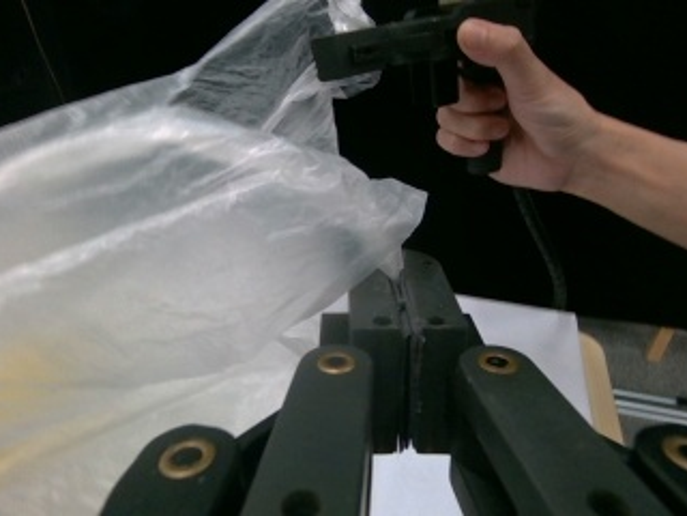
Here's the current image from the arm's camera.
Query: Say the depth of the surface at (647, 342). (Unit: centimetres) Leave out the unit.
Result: 136.6
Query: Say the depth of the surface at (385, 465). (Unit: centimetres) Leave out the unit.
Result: 30.5
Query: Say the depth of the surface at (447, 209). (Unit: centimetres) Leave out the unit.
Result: 117.6
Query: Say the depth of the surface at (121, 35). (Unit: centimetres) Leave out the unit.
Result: 122.6
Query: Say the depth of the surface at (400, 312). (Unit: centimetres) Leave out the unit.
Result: 8.9
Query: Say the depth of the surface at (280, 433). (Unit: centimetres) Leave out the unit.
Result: 5.7
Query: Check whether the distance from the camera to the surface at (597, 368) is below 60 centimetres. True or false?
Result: true
